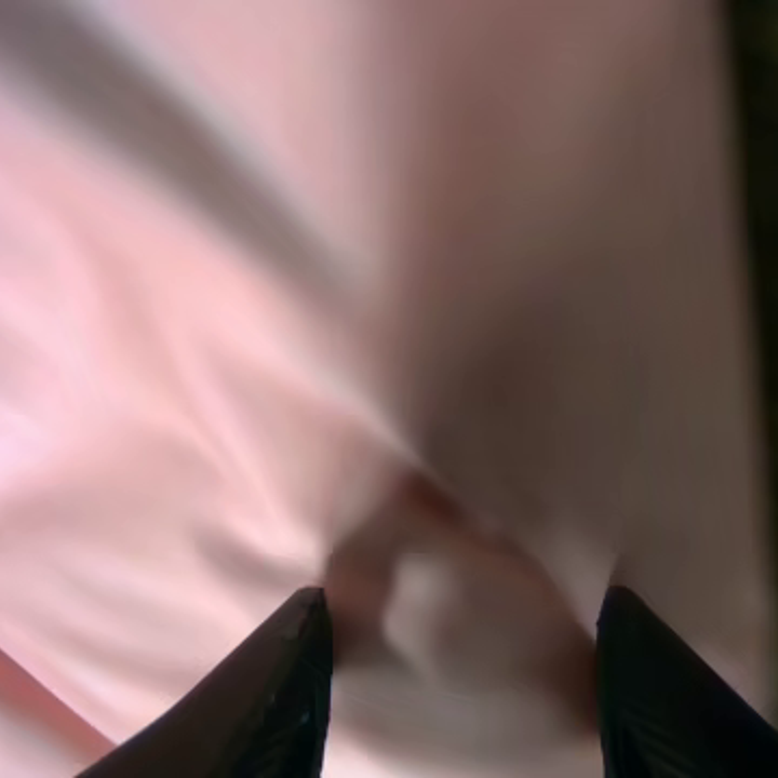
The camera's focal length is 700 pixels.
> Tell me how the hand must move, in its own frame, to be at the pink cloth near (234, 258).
4.3cm to the left; 3.9cm up; 5.5cm forward
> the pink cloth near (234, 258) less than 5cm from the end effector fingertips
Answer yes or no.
no
